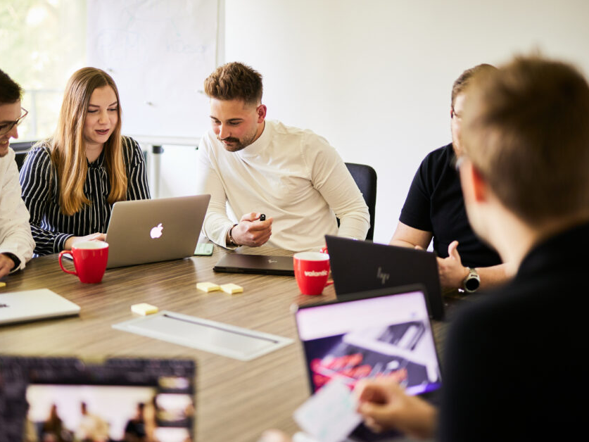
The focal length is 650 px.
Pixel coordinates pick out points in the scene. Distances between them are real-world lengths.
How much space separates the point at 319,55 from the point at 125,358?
11.1 feet

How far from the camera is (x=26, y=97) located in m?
4.17

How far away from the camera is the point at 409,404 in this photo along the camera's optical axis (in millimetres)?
847

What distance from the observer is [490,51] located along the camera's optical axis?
3368mm

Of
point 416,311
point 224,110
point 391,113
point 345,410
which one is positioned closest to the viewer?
point 345,410

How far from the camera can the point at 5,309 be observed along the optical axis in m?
1.42

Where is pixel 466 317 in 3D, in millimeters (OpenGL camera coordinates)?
(175, -98, -662)

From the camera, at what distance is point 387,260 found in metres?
1.43

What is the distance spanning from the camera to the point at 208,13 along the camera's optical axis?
3.74 metres

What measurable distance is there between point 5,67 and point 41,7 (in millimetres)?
480

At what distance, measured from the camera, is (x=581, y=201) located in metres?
0.73

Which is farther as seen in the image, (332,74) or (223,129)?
(332,74)

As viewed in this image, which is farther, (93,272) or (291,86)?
(291,86)

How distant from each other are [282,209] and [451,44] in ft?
4.98

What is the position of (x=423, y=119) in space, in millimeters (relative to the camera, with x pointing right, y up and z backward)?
(710, 561, -3598)

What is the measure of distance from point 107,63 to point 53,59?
602 millimetres

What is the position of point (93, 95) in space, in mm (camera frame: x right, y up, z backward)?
(-738, 460, -2370)

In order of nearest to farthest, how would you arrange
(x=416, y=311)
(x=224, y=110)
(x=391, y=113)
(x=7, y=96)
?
(x=416, y=311), (x=7, y=96), (x=224, y=110), (x=391, y=113)

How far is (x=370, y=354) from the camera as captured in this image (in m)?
1.03

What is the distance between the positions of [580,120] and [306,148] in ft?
6.21

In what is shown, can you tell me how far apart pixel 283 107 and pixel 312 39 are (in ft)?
1.49

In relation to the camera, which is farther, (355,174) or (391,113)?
(391,113)

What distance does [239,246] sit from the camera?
218 centimetres
